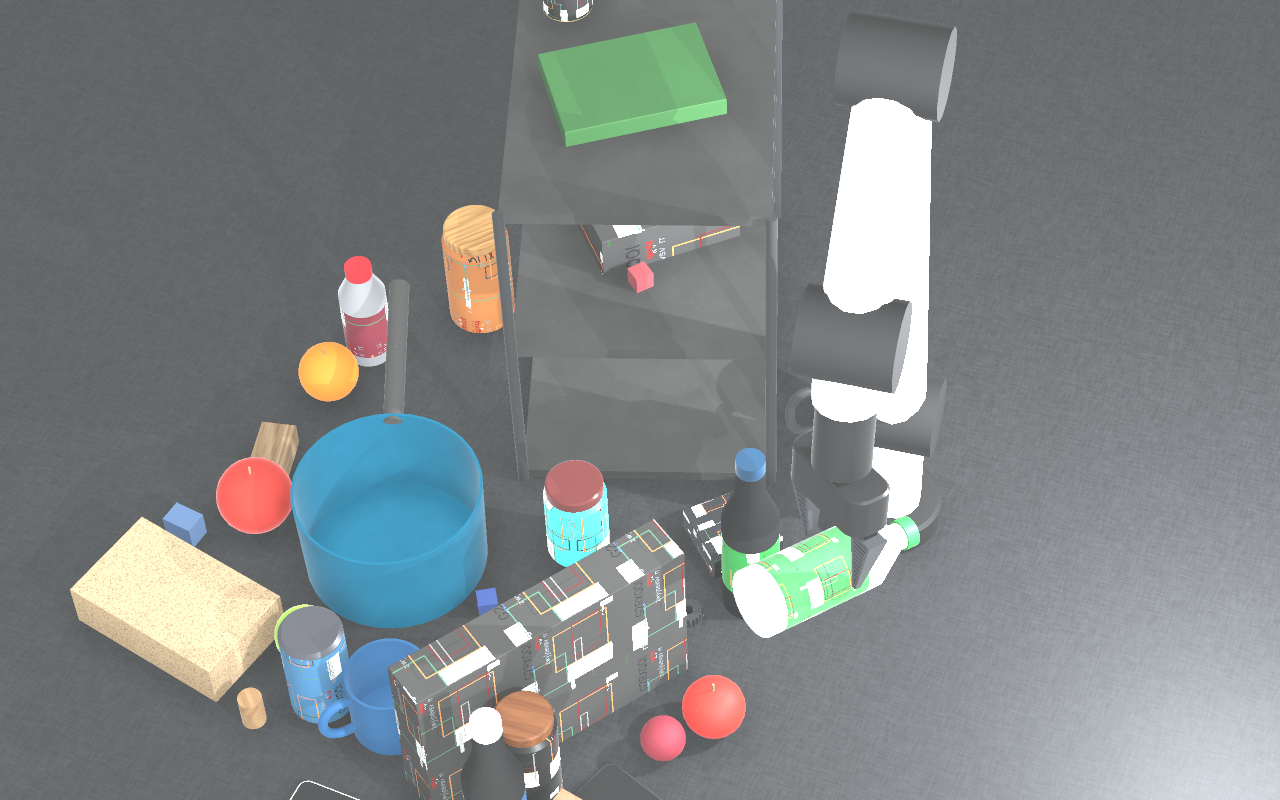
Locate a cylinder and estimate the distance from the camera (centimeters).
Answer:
(251, 708), 299.6 centimeters

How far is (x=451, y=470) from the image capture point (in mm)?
3172

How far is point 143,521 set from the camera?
3.130 metres

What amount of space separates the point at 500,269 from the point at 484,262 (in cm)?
30.8

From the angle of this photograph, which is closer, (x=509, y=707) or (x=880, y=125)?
(x=880, y=125)

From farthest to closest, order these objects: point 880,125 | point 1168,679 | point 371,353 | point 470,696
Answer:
point 371,353 > point 1168,679 > point 470,696 > point 880,125

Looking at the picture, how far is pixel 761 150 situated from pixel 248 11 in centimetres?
100.8

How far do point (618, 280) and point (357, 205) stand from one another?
500 millimetres

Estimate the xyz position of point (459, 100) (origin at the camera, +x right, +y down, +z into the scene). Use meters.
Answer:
(-0.219, -0.364, 3.601)

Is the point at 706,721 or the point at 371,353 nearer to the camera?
the point at 706,721

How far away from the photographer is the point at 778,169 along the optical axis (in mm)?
3393

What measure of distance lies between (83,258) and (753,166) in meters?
0.922

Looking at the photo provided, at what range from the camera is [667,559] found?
2.898m

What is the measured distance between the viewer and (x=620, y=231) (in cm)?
308.6

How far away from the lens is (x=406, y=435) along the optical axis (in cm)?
315.9

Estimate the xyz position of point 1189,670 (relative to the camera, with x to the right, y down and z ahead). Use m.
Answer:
(0.562, 0.277, 3.035)

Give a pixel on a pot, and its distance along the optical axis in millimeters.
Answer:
[391, 507], 3198 millimeters

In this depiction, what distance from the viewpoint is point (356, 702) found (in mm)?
2945

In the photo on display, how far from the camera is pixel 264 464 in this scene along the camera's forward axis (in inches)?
124.14
